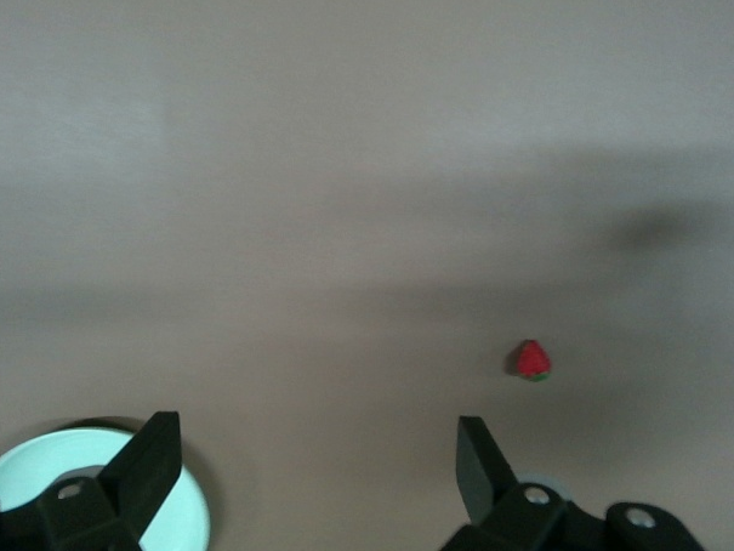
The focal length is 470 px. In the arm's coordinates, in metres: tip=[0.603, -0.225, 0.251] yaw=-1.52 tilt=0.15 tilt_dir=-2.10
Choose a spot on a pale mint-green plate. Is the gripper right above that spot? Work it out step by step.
Pale mint-green plate: pixel (18, 477)
Going straight down, the gripper lands at: (300, 287)
Error right in the image ~ -0.257 m
Error up in the image ~ -0.161 m
Image right, in the arm's axes = (cos(yaw), sin(yaw)) = (cos(-1.52), sin(-1.52)) = (0.051, -0.999)
Image up, in the arm's axes = (-sin(yaw), cos(yaw)) = (0.999, 0.051)
Move = error right * image right + error up * image up = -0.257 * (0.051, -0.999) + (-0.161) * (0.999, 0.051) = (-0.174, 0.249) m
Goal = tip + move = (0.603, -0.225) + (-0.174, 0.249) = (0.429, 0.024) m
Distance to move = sqrt((-0.174)**2 + 0.249**2) = 0.304 m
Lined up (within 0.02 m)? 0.304 >= 0.02, so no
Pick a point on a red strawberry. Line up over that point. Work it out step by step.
Red strawberry: pixel (533, 359)
Going straight down, the gripper lands at: (300, 287)
Error right in the image ~ 0.214 m
Error up in the image ~ -0.078 m
Image right, in the arm's axes = (cos(yaw), sin(yaw)) = (cos(-1.52), sin(-1.52)) = (0.051, -0.999)
Image up, in the arm's axes = (-sin(yaw), cos(yaw)) = (0.999, 0.051)
Move = error right * image right + error up * image up = 0.214 * (0.051, -0.999) + (-0.078) * (0.999, 0.051) = (-0.067, -0.218) m
Goal = tip + move = (0.603, -0.225) + (-0.067, -0.218) = (0.536, -0.443) m
Distance to move = sqrt((-0.067)**2 + (-0.218)**2) = 0.228 m
Lined up before the move (within 0.02 m)? 0.228 >= 0.02, so no
